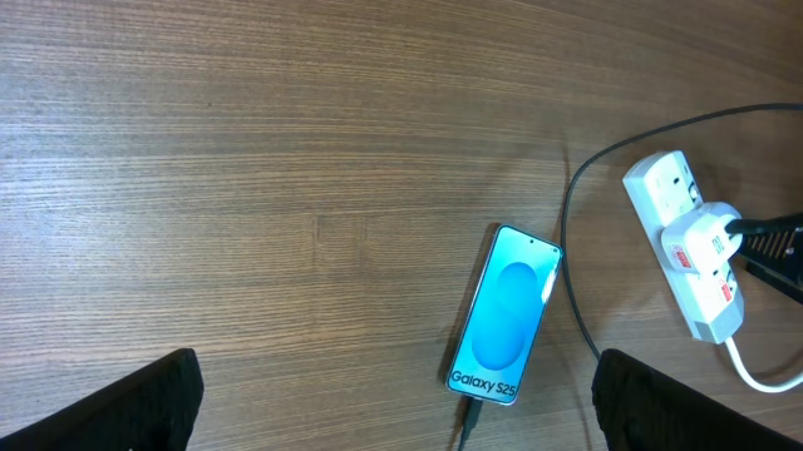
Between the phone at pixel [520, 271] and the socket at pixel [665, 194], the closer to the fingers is the phone.
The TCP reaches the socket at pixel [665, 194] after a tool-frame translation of 247 mm right, 67 mm down and 282 mm forward.
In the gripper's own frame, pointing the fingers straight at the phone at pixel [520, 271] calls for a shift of 102 mm right and 116 mm down.
